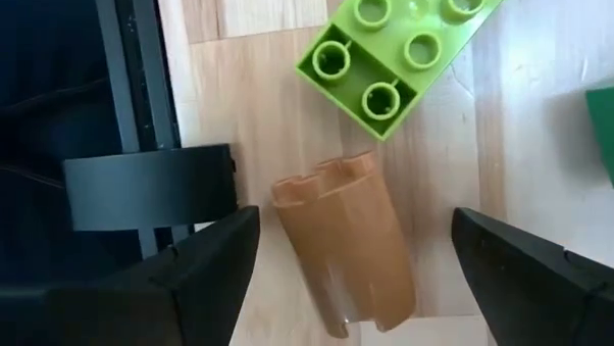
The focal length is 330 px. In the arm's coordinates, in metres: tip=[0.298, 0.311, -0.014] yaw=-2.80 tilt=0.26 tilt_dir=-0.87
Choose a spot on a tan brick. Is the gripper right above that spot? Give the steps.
Tan brick: pixel (347, 241)
Spot straight below the gripper: (358, 220)
Gap right in the image ≈ -0.003 m
Gap up in the image ≈ 0.001 m
Image right, in the arm's axes = (cos(yaw), sin(yaw)) = (cos(-2.80), sin(-2.80)) = (-0.942, -0.335)
Image up, in the arm's axes = (-sin(yaw), cos(yaw)) = (0.335, -0.942)
Move = gap right × image right + gap up × image up = -0.003 × (-0.942, -0.335) + 0.001 × (0.335, -0.942) = (0.003, 0.000) m
Target = tip + move = (0.298, 0.311) + (0.003, 0.000) = (0.301, 0.311) m
Distance to move = √(0.003² + 0.000²) = 0.003 m
Lined up (within 0.02 m)? 0.003 < 0.02, so yes
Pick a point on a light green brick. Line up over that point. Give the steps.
Light green brick: pixel (409, 49)
Spot straight below the gripper: (358, 220)
Gap right in the image ≈ 0.011 m
Gap up in the image ≈ 0.049 m
Image right, in the arm's axes = (cos(yaw), sin(yaw)) = (cos(-2.80), sin(-2.80)) = (-0.942, -0.335)
Image up, in the arm's axes = (-sin(yaw), cos(yaw)) = (0.335, -0.942)
Move = gap right × image right + gap up × image up = 0.011 × (-0.942, -0.335) + 0.049 × (0.335, -0.942) = (0.006, -0.050) m
Target = tip + move = (0.298, 0.311) + (0.006, -0.050) = (0.304, 0.261) m
Distance to move = √(0.006² + (-0.050)²) = 0.050 m
Lined up before the move (within 0.02 m)? 0.050 ≥ 0.02, so no
